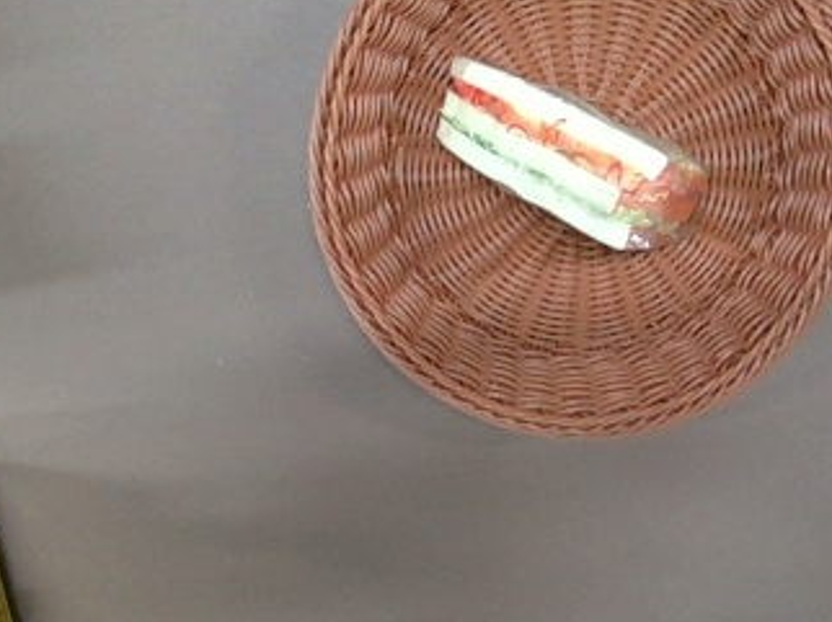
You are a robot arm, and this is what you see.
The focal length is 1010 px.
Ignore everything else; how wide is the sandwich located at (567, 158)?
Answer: ~5.3 cm
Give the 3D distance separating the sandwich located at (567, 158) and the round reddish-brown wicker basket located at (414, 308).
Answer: ~14.0 cm
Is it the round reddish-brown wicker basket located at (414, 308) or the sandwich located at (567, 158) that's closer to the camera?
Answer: the sandwich
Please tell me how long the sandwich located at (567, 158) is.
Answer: ~14.4 cm
